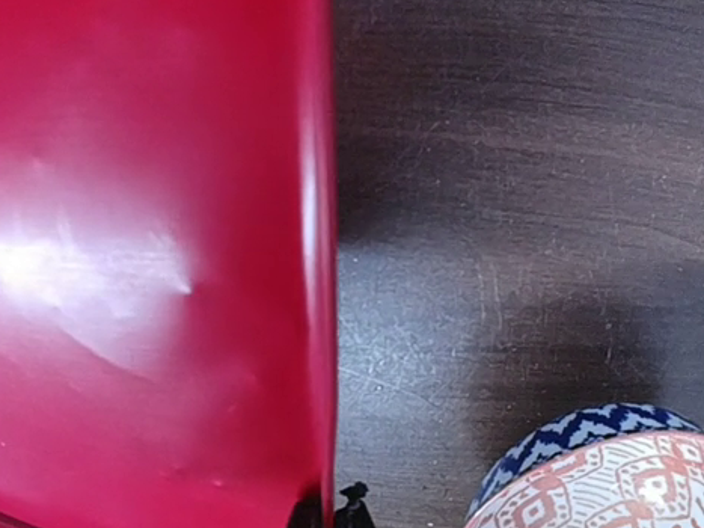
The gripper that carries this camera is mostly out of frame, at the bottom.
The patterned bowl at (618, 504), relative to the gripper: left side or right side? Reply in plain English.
From the hand's current position, the patterned bowl at (618, 504) is to the right.
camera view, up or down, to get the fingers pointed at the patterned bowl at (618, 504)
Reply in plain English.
For the jaws to point directly at the patterned bowl at (618, 504), the camera frame direction is down.
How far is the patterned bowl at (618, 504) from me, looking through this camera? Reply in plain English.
From the viewpoint of this photo, the patterned bowl at (618, 504) is 0.182 meters away.
